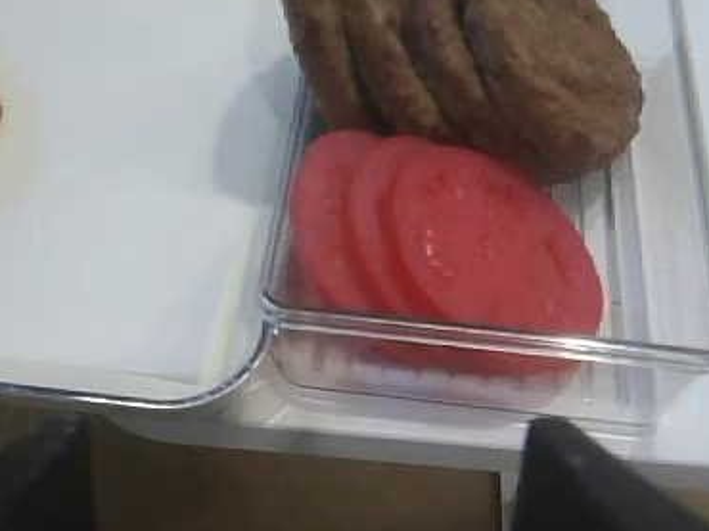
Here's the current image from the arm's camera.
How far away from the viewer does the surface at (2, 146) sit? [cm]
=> I'd say 35.9 cm.
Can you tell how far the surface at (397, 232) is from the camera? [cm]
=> The surface at (397, 232) sits about 28.7 cm away.
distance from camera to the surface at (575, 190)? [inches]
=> That's 14.1 in.
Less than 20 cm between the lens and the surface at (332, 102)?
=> No.
